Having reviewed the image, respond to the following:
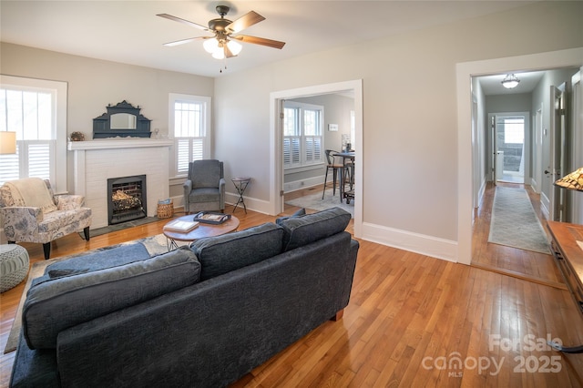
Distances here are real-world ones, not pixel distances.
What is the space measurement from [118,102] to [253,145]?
7.79 feet

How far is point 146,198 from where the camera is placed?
17.6 ft

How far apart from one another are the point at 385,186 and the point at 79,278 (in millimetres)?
3549

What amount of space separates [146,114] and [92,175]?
4.88 feet

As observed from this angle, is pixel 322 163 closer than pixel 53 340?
No

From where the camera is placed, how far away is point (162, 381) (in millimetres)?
1388

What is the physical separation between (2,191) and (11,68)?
69.5 inches

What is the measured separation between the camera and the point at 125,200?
17.0 ft

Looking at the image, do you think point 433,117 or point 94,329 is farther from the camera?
point 433,117

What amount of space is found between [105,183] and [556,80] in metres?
7.49

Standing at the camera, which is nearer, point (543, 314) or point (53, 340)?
point (53, 340)

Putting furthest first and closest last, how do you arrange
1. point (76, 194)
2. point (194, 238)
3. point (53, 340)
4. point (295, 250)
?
point (76, 194), point (194, 238), point (295, 250), point (53, 340)

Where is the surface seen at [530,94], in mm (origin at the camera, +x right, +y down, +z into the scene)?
(6771, -2824, 8625)

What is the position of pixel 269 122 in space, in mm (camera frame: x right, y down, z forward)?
(-400, -1280, 5453)

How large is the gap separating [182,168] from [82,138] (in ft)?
6.02

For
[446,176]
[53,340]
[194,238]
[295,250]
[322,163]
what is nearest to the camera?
[53,340]

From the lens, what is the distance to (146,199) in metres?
5.35

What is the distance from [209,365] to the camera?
1540mm

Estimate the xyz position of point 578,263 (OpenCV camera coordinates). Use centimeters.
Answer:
(142, 34, 150)

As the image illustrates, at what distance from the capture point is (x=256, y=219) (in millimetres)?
5336

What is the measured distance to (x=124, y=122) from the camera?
5.23 m

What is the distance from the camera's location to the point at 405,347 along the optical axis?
2070 mm

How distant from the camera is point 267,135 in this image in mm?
5527
